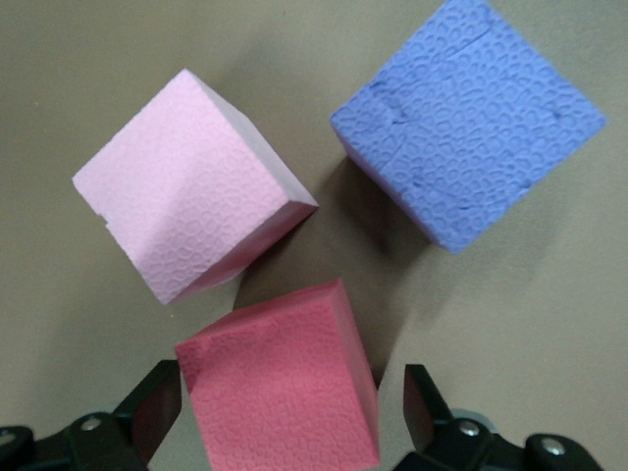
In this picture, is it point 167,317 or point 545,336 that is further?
point 167,317

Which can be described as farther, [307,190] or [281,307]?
[307,190]

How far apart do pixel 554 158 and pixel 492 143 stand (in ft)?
0.06

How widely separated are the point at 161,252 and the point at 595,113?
0.14 meters

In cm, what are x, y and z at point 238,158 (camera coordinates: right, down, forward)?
(-2.6, -2.7, 12.8)

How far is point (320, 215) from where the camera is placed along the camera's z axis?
7.43 inches

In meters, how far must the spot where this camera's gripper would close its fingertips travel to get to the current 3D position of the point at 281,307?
0.04

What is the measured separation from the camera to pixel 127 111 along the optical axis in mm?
202

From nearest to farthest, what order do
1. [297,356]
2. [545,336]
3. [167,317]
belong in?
1. [297,356]
2. [545,336]
3. [167,317]

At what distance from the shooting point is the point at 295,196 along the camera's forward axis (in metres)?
0.14

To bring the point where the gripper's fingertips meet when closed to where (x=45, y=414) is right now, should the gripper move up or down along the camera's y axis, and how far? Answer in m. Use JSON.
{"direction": "down", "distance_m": 0.039}

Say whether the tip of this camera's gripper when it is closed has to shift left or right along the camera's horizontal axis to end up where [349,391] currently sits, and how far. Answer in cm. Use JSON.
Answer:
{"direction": "right", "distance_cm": 2.1}

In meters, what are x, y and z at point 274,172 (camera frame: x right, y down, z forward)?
(-0.016, -0.025, 0.138)

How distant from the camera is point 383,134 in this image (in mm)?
123

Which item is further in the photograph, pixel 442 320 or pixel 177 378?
pixel 442 320

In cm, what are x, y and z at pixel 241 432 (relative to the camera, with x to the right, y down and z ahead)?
(-2.7, 6.8, 13.4)

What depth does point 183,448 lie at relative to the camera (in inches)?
8.07

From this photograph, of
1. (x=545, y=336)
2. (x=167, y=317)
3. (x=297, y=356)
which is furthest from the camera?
(x=167, y=317)

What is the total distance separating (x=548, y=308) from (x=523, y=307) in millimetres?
11

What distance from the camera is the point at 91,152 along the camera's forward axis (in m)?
0.21

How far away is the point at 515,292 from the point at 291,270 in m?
0.11

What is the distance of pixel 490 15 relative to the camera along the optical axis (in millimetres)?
116

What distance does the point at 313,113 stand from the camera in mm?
187

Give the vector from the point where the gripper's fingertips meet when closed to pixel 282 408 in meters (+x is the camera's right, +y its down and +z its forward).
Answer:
(-0.002, -0.003, -0.032)

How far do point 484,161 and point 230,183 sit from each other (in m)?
0.08

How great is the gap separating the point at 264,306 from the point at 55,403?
0.484 feet

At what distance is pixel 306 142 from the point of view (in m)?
0.19
